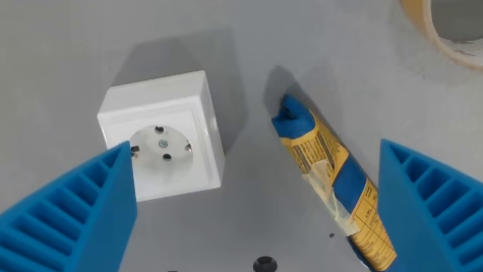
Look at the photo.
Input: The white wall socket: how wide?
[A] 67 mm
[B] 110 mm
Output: [A]
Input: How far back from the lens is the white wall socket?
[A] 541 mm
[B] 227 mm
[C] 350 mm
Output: [C]
